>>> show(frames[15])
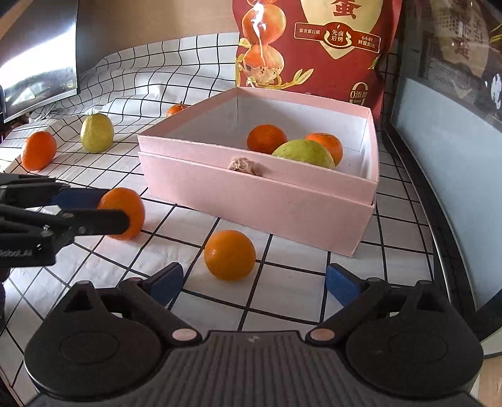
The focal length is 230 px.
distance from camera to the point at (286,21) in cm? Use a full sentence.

In this image, the depth of the point at (286,21) is roughly 24.6 centimetres.

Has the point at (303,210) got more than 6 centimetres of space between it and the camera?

Yes

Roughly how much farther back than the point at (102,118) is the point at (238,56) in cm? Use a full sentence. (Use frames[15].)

The additional distance from the camera to the point at (238,56), beyond the point at (102,118), is 4.7 centimetres.

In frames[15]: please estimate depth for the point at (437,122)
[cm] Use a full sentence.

Relative to the camera, the point at (437,122) sits at a depth of 16.4 centimetres.

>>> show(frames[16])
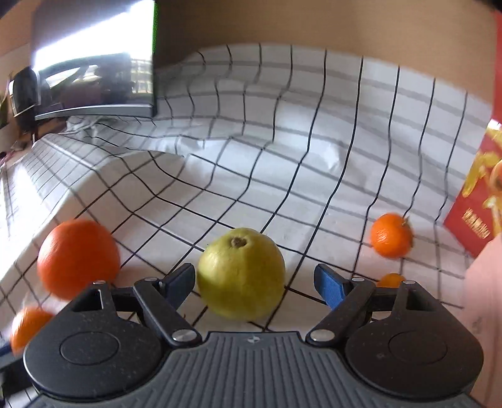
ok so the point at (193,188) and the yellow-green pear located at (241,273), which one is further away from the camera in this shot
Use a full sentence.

Given the point at (193,188) and the yellow-green pear located at (241,273), the farther one from the lens is the point at (193,188).

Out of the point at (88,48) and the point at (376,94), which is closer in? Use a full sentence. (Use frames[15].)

Measured from the camera, the closer of the point at (88,48) and the point at (376,94) is the point at (376,94).

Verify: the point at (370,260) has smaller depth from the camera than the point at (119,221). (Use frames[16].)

Yes

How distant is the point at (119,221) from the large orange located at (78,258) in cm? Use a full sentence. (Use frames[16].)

A string stretched from the large orange located at (78,258) to the point at (119,221) would measure 10.5 centimetres.

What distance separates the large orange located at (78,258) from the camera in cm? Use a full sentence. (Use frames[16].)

The estimated depth of the large orange located at (78,258) from the camera is 13.0 centimetres.

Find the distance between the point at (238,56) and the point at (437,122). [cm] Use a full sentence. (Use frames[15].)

A straight line from the point at (238,56) to the point at (437,122) would be 32.1 centimetres long.

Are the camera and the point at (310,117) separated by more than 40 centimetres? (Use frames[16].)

No

